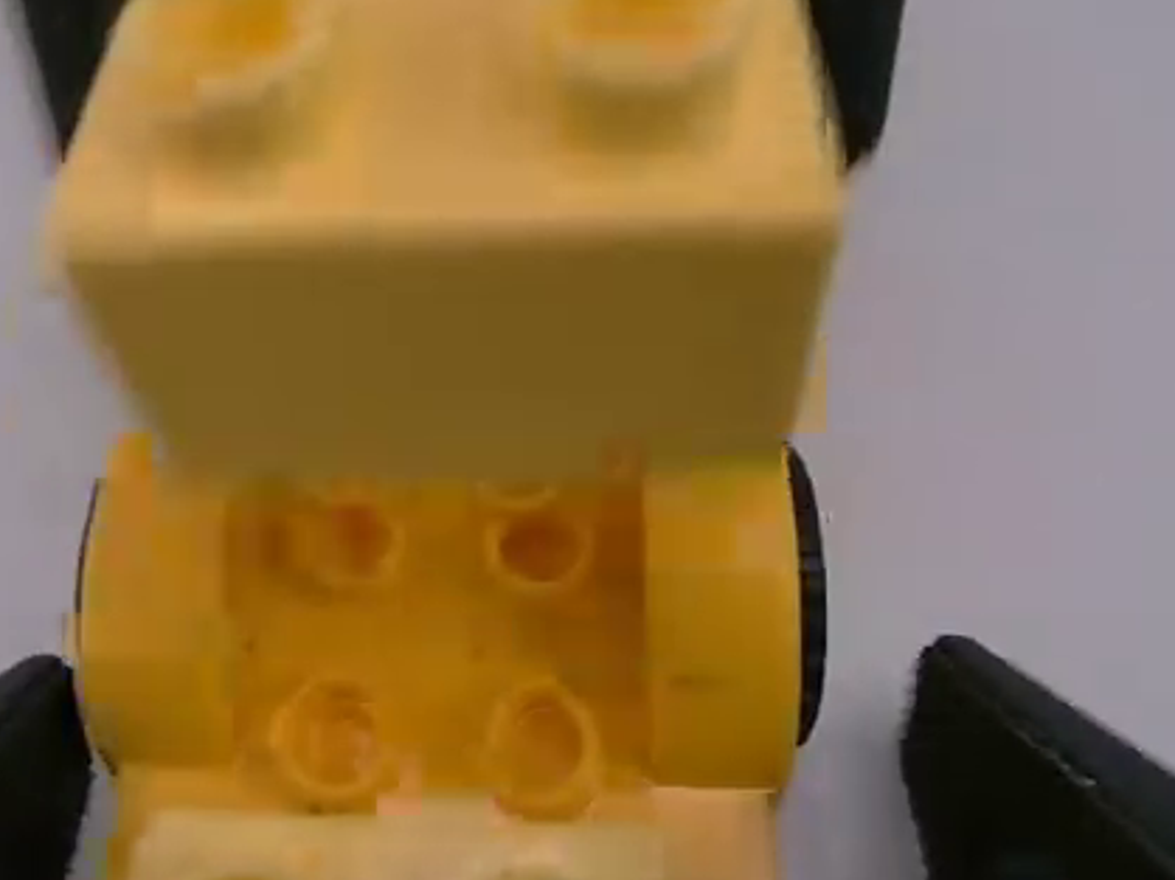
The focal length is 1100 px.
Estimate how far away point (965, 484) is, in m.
0.119
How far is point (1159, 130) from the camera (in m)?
0.146
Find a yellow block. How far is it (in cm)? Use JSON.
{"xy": [451, 178], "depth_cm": 4.7}
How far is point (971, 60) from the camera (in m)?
0.156
